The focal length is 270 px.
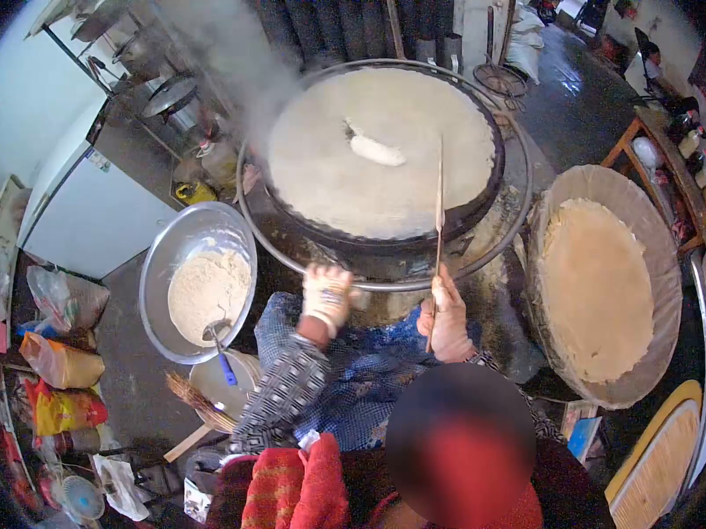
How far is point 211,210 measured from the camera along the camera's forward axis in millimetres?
814

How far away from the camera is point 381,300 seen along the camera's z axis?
1.043 metres

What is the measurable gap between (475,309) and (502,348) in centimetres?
19.5

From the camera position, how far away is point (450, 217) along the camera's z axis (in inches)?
20.64

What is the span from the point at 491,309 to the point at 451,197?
59.2cm

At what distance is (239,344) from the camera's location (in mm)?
870

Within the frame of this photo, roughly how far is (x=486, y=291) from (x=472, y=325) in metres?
0.158

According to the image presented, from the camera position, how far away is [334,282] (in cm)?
52.7

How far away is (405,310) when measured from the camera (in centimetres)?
101.7

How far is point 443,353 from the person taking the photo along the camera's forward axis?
0.394 metres

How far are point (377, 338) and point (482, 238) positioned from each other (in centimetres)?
57.7

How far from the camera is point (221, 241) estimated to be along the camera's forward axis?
3.080 feet

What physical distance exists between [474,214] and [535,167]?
0.893 meters

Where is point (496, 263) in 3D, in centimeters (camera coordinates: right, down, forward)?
(58.5, -0.3, 99.6)

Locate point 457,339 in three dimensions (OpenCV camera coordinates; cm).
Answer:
(16.3, 11.7, 39.1)

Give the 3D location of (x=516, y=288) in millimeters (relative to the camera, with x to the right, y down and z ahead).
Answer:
(666, 98, 960)

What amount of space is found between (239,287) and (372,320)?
0.516 metres

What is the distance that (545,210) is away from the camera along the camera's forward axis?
1.918 feet
